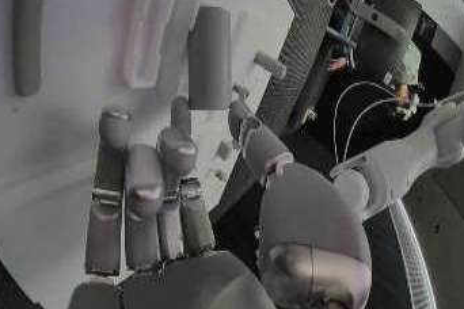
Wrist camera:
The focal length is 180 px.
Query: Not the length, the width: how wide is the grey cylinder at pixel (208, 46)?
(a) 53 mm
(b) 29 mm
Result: b
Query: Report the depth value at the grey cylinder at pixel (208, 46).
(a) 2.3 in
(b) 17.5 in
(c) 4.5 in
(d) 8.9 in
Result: c
